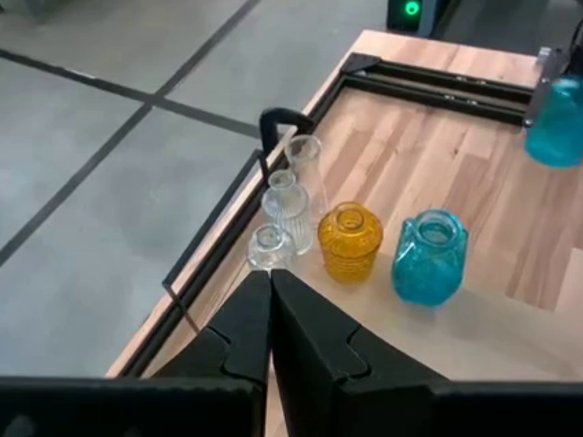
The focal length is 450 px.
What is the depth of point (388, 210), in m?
0.665
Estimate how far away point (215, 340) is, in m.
0.069
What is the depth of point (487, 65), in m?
0.806
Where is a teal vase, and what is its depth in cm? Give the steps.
Pixel: (432, 245)
Edges: (396, 250), (463, 263)
Size in pixels = sqrt((463 - 396)**2 + (263 - 250)**2) = 68 px
Physical size ~ 6.5 cm
Depth = focal length * physical size / size in pixels = 450 * 6.5 / 68 = 43.0 cm
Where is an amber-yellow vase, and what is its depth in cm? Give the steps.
Pixel: (349, 228)
Edges: (318, 232), (375, 252)
Size in pixels = sqrt((375 - 318)**2 + (252 - 232)**2) = 60 px
Physical size ~ 6.7 cm
Depth = focal length * physical size / size in pixels = 450 * 6.7 / 60 = 50.2 cm
